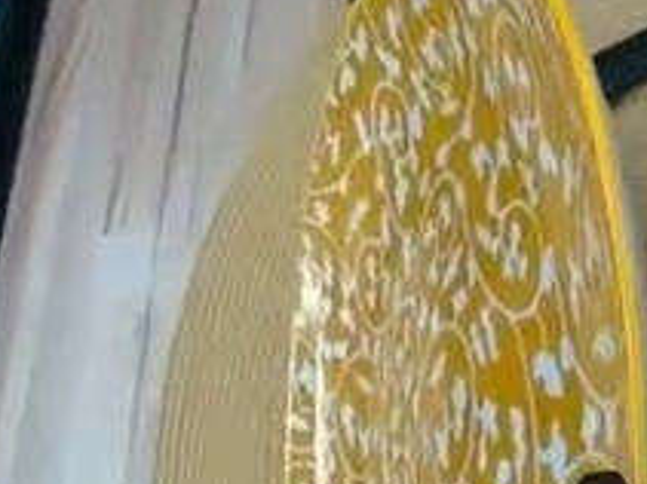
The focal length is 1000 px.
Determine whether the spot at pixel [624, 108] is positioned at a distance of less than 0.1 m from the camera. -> No
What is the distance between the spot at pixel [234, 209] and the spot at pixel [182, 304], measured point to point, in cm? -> Roughly 4.0 cm in a straight line.
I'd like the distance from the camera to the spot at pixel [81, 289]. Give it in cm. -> Around 45.4 cm.
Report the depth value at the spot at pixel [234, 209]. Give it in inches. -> About 15.0 in.
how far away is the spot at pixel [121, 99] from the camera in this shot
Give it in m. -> 0.490 m from the camera.
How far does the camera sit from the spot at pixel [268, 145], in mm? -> Looks like 379 mm.
